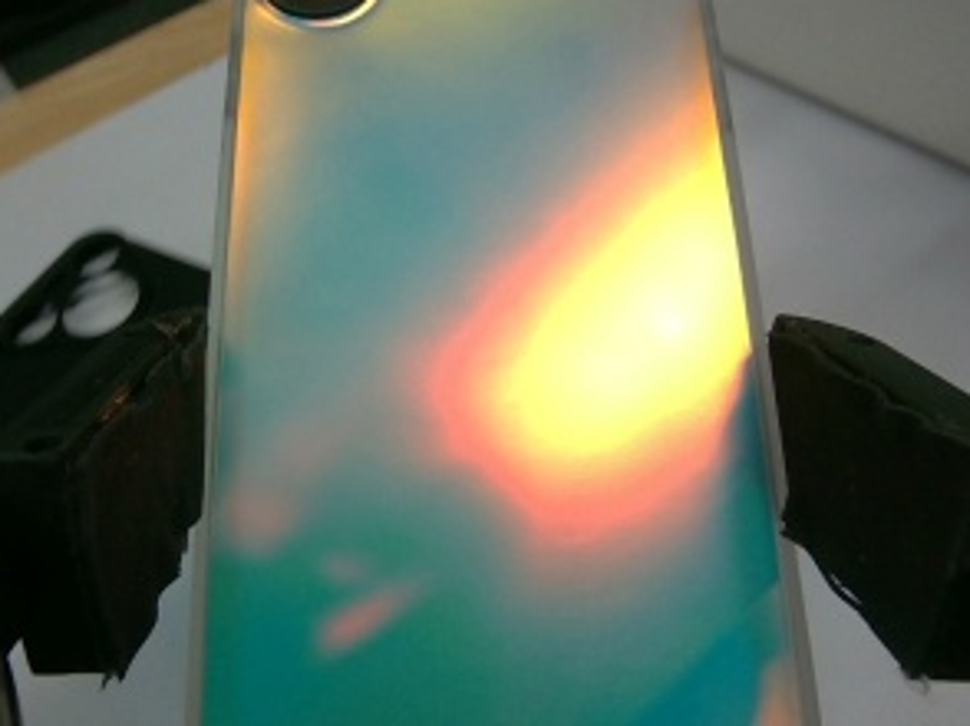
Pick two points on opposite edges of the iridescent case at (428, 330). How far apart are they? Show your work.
Physical size: about 6.7 cm
Endpoints: (216, 330), (753, 330)
Size in the image = 753 - 216 = 537 px
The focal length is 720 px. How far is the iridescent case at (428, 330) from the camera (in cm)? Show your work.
Distance from the camera = focal length * physical size / size in the image = 720 * 6.7 / 537 = 9.0 cm
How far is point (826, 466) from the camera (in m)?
0.080
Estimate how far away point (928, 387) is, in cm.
7.2
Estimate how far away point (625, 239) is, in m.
0.091
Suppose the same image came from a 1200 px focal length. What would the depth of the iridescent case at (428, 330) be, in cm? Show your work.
Distance from the camera = focal length * physical size / size in the image = 1200 * 6.7 / 537 = 15.0 cm
